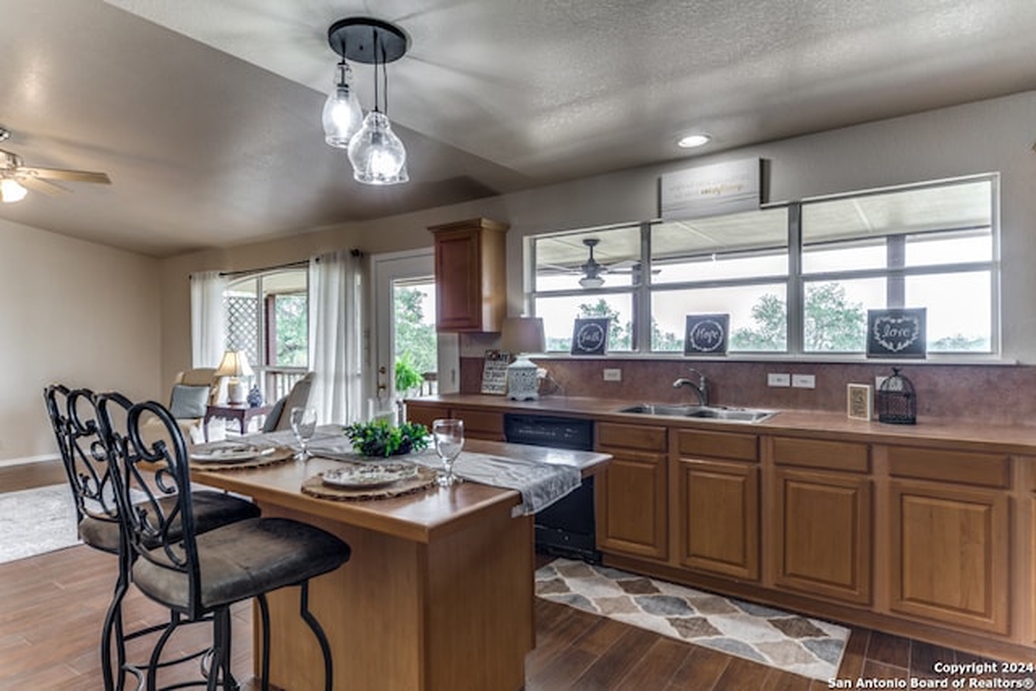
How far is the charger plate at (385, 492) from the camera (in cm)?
156.4
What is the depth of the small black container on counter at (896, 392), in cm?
269.3
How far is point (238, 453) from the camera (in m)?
2.026
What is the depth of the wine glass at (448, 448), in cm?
166.3
